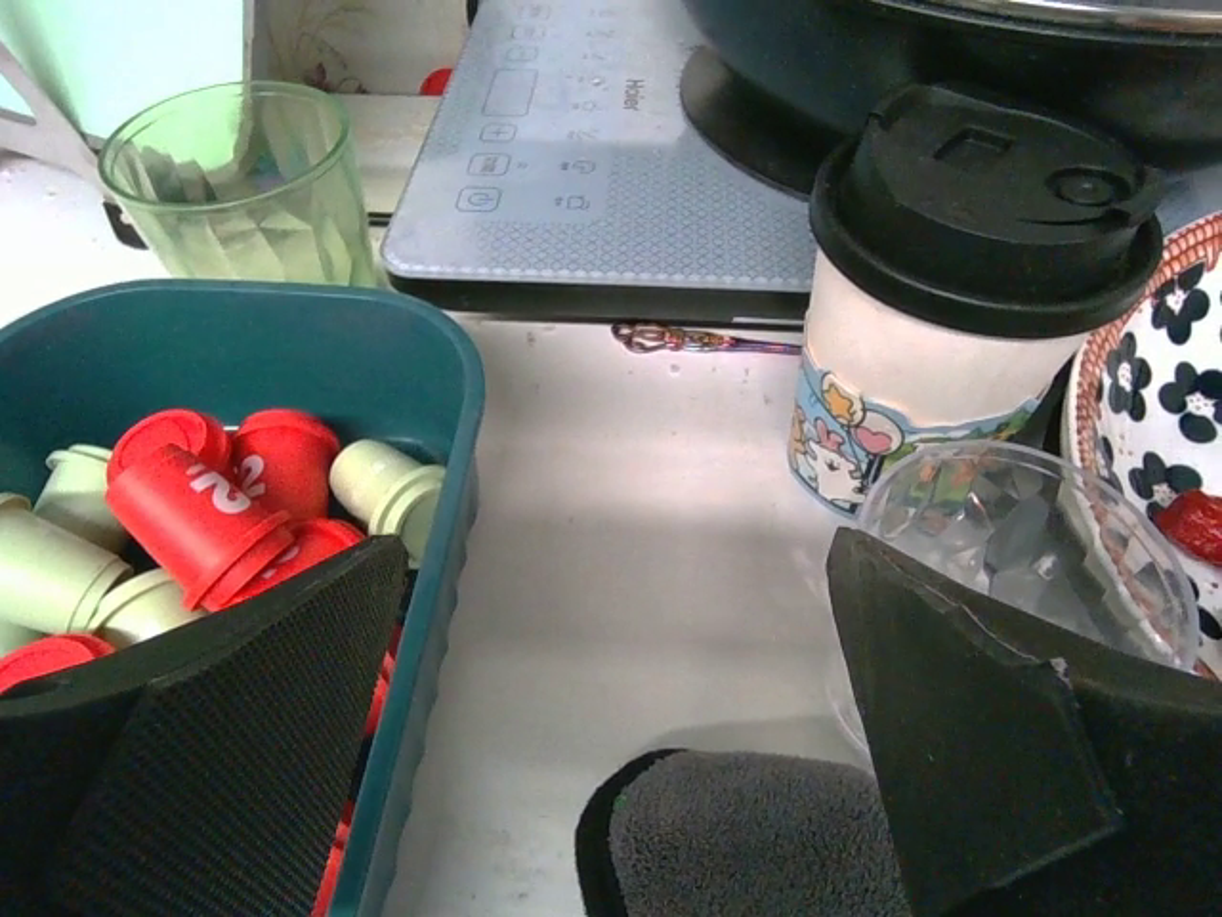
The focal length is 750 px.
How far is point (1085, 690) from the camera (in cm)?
6.9
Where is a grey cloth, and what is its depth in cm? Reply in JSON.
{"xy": [718, 835], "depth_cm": 17.0}
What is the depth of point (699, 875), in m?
0.165
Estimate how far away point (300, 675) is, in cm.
10.5
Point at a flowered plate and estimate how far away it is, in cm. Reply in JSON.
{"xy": [1142, 405], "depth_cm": 23.9}
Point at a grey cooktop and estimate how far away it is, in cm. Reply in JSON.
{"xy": [562, 176], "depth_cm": 31.5}
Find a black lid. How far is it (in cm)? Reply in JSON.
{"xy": [982, 214], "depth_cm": 17.5}
